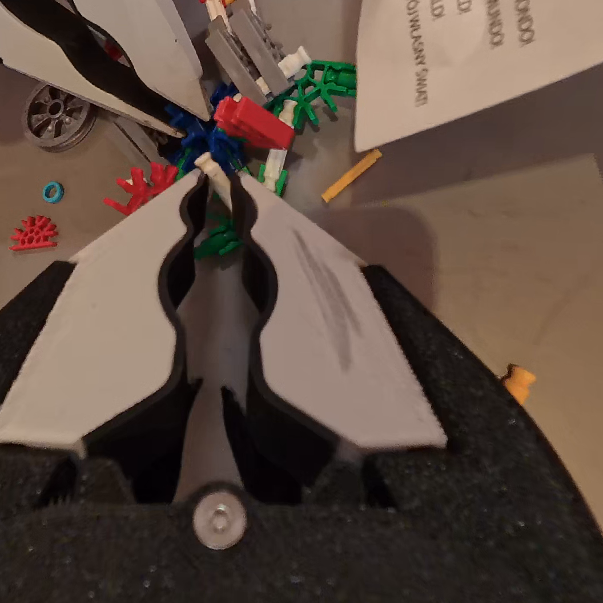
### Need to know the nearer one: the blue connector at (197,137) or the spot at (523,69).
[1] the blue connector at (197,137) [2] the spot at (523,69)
[2] the spot at (523,69)

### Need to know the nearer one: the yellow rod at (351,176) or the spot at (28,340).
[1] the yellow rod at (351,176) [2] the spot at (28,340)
[2] the spot at (28,340)

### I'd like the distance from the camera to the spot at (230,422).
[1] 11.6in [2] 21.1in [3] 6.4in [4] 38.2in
[3] 6.4in

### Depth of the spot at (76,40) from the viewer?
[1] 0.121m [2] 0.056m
[1] 0.121m

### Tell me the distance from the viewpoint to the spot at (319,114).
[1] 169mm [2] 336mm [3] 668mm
[1] 169mm

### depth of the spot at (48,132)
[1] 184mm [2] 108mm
[1] 184mm

